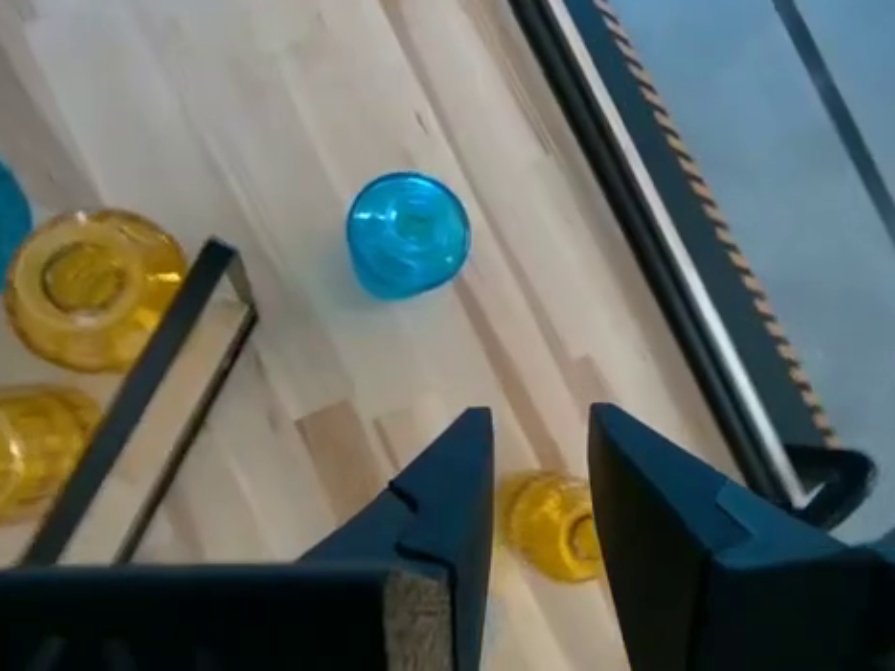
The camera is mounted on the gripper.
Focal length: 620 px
The lateral move that lines the hand up with the amber vase seen at (550, 524) is 1.1 inches right.
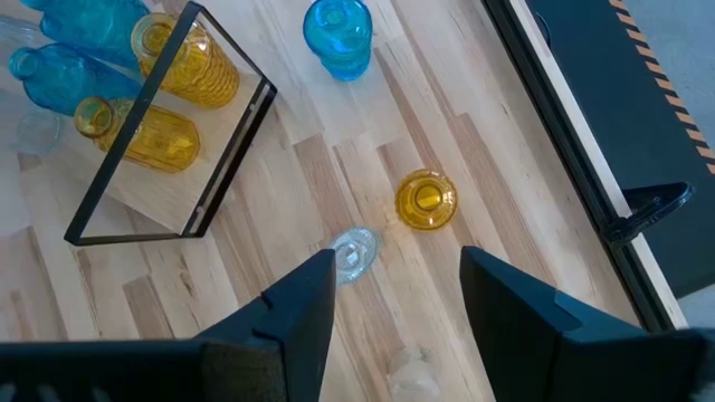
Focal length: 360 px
The lateral move that lines the hand up with the amber vase seen at (425, 201) is 1.7 inches right.
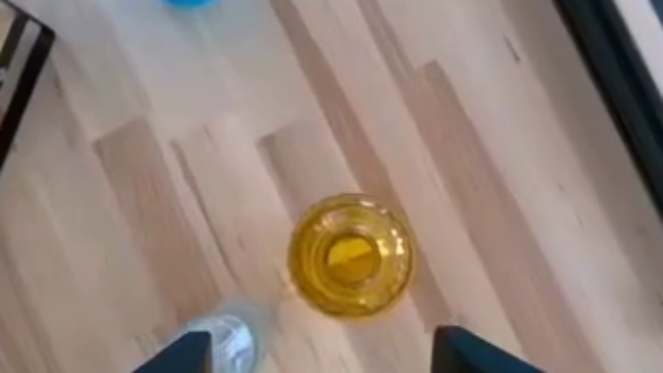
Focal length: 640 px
The lateral move that lines the hand up with the amber vase seen at (350, 261) is 1.1 inches right.
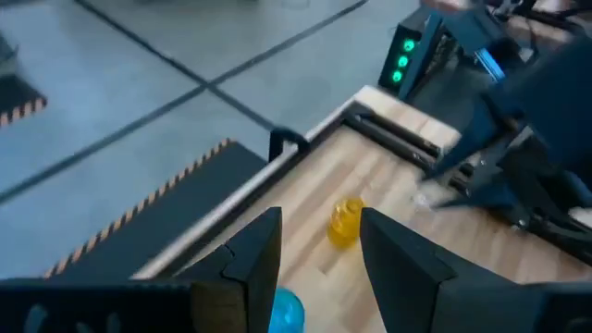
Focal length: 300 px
The lateral move that lines the hand up with the teal vase seen at (288, 310) is 0.9 inches left.
